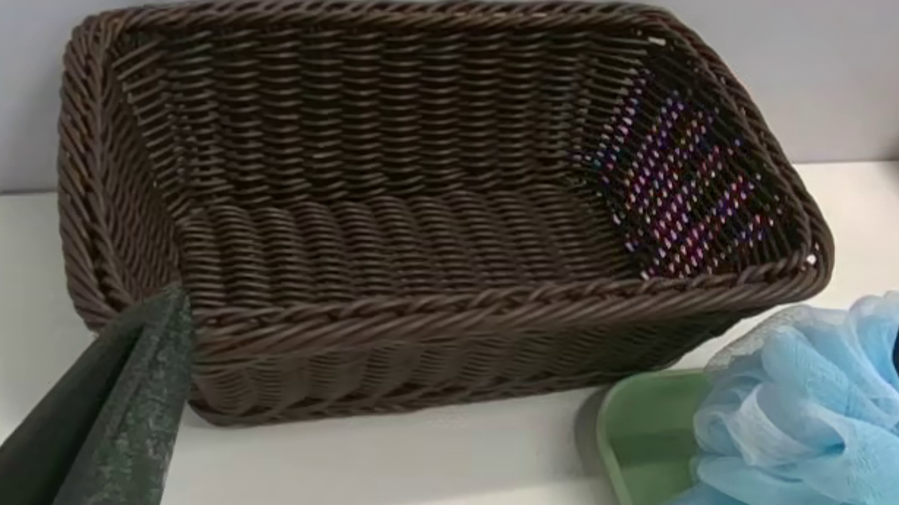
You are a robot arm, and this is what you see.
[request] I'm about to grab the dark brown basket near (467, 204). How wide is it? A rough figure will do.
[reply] 19 cm
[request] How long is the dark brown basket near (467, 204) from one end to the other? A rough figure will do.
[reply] 30 cm
